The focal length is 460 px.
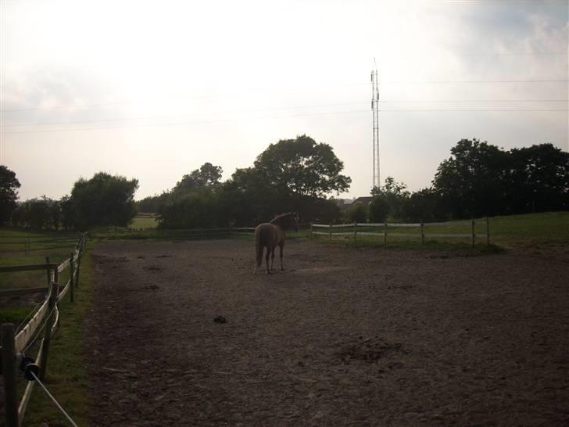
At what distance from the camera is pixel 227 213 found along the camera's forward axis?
49031 mm

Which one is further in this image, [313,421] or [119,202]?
[119,202]

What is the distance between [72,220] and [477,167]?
145ft

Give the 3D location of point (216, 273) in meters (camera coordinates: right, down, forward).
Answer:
(-2.33, 2.04, 15.74)

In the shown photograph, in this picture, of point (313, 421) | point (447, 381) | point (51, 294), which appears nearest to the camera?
point (313, 421)

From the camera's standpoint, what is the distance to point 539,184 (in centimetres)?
4969

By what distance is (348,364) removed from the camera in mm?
5684

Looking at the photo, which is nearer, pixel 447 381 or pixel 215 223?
pixel 447 381

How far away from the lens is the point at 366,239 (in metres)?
27.3

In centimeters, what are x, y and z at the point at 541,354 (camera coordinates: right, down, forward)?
(313, 172, 562)

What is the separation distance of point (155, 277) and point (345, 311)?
27.9 feet

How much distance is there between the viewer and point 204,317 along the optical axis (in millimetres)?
8695

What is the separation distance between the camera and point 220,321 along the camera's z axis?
8.21 metres

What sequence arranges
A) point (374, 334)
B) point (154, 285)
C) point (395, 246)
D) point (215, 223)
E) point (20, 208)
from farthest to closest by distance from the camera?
point (215, 223) > point (20, 208) > point (395, 246) > point (154, 285) > point (374, 334)

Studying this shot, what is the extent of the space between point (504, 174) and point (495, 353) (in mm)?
50324

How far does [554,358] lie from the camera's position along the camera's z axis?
17.9 feet

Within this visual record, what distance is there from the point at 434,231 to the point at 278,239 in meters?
16.4

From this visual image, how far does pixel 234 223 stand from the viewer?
49.7 metres

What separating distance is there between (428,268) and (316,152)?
40.8 m

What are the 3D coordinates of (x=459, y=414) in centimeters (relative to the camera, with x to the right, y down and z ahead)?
(156, 178, 410)

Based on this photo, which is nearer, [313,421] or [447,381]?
[313,421]

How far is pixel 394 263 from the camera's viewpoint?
16.5 meters

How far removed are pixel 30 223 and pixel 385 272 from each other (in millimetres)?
32297
